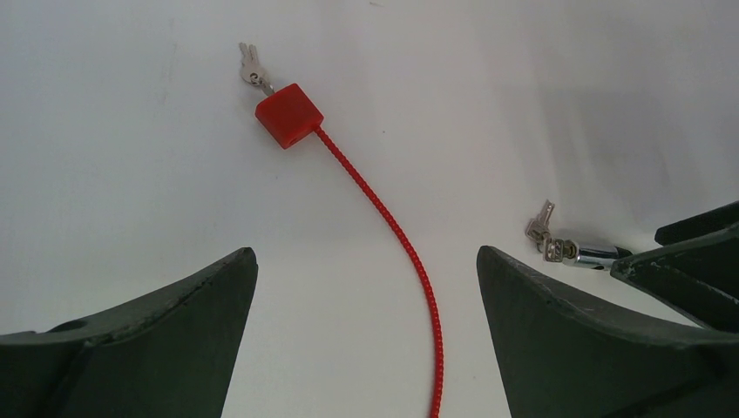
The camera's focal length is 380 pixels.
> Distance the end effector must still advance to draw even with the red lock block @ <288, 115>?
about 120 mm
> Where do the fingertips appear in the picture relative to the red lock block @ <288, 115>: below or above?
below
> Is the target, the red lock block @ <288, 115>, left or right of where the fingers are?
left
